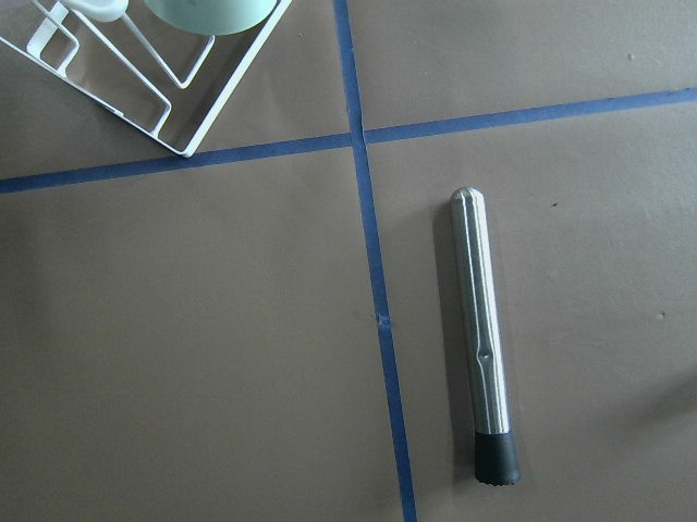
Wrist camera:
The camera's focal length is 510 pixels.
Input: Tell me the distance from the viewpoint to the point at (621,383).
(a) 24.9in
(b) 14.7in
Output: b
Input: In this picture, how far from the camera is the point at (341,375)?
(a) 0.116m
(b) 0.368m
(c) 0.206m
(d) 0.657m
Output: b
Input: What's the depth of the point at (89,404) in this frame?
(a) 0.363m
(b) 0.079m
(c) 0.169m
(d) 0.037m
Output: a
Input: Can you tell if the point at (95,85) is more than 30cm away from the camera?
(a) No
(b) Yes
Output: b
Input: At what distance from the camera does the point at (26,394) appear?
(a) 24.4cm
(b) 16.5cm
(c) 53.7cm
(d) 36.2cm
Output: d
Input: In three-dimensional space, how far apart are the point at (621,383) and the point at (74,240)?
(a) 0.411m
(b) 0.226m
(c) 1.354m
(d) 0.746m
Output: a
